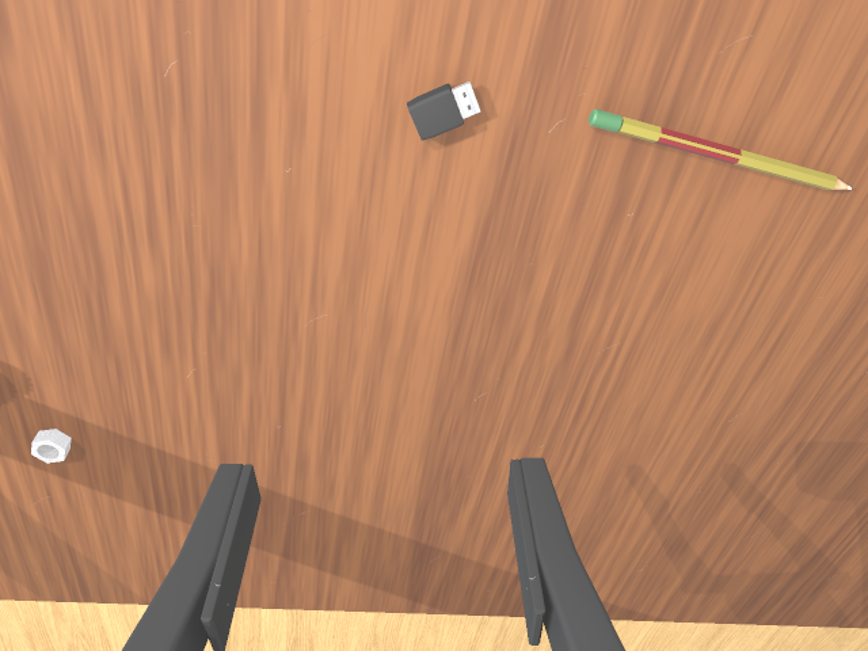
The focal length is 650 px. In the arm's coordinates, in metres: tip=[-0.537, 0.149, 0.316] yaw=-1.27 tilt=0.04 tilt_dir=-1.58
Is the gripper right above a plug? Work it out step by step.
Plug: pixel (442, 109)
Going straight down, the gripper lands at: (385, 96)
Offset right in the image ≈ 0.026 m
Offset up in the image ≈ -0.003 m
Image right, in the arm's axes = (cos(yaw), sin(yaw)) = (cos(-1.27), sin(-1.27)) = (0.296, -0.955)
Image up, in the arm's axes = (-sin(yaw), cos(yaw)) = (0.955, 0.296)
Move = offset right * image right + offset up * image up = 0.026 * (0.296, -0.955) + (-0.003) * (0.955, 0.296) = (0.005, -0.026) m
Goal = tip + move = (-0.537, 0.149) + (0.005, -0.026) = (-0.532, 0.123) m
Distance to move = sqrt(0.005^2 + (-0.026)^2) = 0.026 m
Lined up (within 0.02 m)? 0.026 >= 0.02, so no
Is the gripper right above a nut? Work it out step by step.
Nut: pixel (50, 445)
Going straight down, the gripper lands at: (385, 96)
Offset right in the image ≈ -0.217 m
Offset up in the image ≈ -0.207 m
Image right, in the arm's axes = (cos(yaw), sin(yaw)) = (cos(-1.27), sin(-1.27)) = (0.296, -0.955)
Image up, in the arm's axes = (-sin(yaw), cos(yaw)) = (0.955, 0.296)
Move = offset right * image right + offset up * image up = -0.217 * (0.296, -0.955) + (-0.207) * (0.955, 0.296) = (-0.262, 0.146) m
Goal = tip + move = (-0.537, 0.149) + (-0.262, 0.146) = (-0.799, 0.295) m
Distance to move = sqrt((-0.262)^2 + 0.146^2) = 0.300 m
Lined up (within 0.02 m)? 0.300 >= 0.02, so no
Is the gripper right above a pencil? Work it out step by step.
Pencil: pixel (714, 151)
Going straight down, the gripper lands at: (385, 96)
Offset right in the image ≈ 0.159 m
Offset up in the image ≈ -0.027 m
Image right, in the arm's axes = (cos(yaw), sin(yaw)) = (cos(-1.27), sin(-1.27)) = (0.296, -0.955)
Image up, in the arm's axes = (-sin(yaw), cos(yaw)) = (0.955, 0.296)
Move = offset right * image right + offset up * image up = 0.159 * (0.296, -0.955) + (-0.027) * (0.955, 0.296) = (0.021, -0.160) m
Goal = tip + move = (-0.537, 0.149) + (0.021, -0.160) = (-0.516, -0.011) m
Distance to move = sqrt(0.021^2 + (-0.160)^2) = 0.161 m
Lined up (within 0.02 m)? 0.161 >= 0.02, so no
